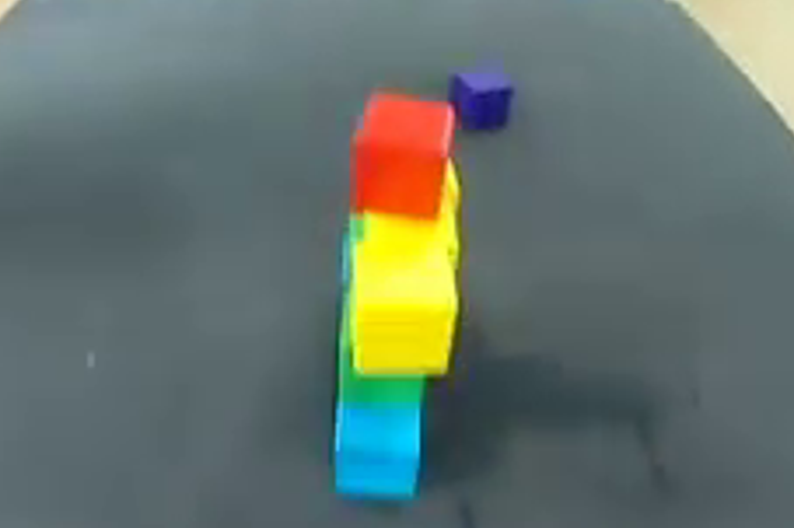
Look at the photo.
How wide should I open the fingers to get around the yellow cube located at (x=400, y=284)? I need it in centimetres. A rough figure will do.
approximately 3 centimetres
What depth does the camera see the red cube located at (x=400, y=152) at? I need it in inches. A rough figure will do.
approximately 9 inches
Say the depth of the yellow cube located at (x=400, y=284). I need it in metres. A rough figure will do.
approximately 0.22 metres
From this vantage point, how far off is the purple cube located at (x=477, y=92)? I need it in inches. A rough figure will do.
approximately 17 inches
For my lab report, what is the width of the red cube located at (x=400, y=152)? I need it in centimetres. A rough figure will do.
approximately 3 centimetres
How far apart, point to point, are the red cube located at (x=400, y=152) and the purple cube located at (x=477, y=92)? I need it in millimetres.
approximately 239 millimetres
